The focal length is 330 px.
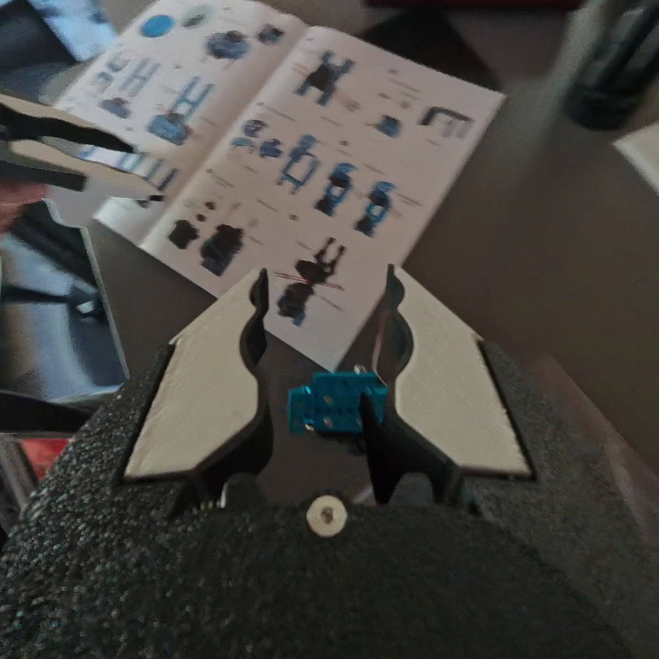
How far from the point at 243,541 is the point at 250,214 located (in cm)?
27.6

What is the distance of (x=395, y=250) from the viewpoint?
26.5 centimetres

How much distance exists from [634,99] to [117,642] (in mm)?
383

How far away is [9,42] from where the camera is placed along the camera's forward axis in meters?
0.61

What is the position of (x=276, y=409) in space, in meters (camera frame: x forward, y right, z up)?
(0.254, -0.039, -0.057)

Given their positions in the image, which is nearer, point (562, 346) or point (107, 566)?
point (107, 566)

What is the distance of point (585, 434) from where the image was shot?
0.731 feet

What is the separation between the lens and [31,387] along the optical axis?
45.05 inches

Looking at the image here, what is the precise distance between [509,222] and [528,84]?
0.454 feet

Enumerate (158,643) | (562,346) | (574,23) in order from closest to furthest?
(158,643), (562,346), (574,23)

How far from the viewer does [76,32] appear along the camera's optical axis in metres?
1.89

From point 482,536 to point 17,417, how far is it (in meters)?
0.35

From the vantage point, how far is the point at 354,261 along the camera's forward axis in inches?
10.53

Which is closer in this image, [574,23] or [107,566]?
[107,566]

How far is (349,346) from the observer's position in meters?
0.26

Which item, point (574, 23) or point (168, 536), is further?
point (574, 23)

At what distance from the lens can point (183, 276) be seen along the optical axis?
0.934ft

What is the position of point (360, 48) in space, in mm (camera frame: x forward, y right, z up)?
(304, 31, 277)

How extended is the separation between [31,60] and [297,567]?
3.412 feet

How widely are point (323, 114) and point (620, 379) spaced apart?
316 mm

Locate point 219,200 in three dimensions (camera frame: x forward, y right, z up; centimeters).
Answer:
(29.2, -9.9, 11.8)

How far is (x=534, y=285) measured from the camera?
0.24 meters

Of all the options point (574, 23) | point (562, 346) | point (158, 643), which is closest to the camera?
point (158, 643)
